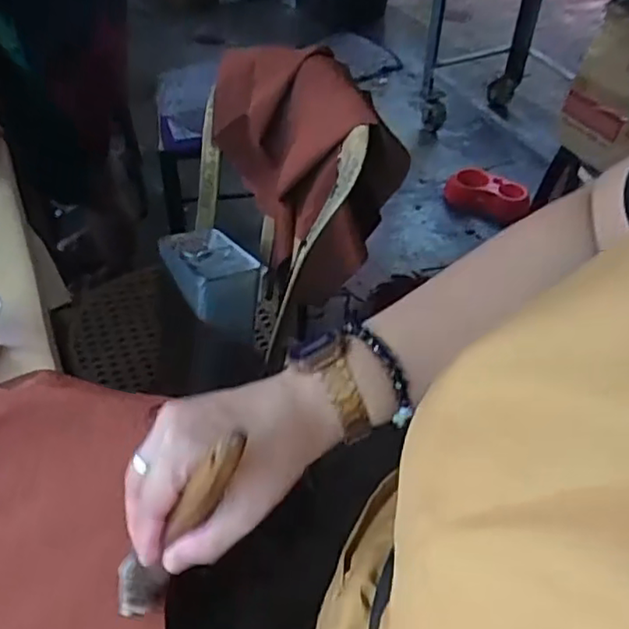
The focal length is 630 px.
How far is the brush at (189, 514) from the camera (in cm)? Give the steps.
Edges: (233, 433), (122, 616)
Physical size parallel to the image plane ≈ 12.0 cm
Apparent size = √((233 − 122)² + (616 − 433)²) = 214 px
Depth = focal length × physical size / apparent size = 630 × 12.0 / 214 = 35.3 cm
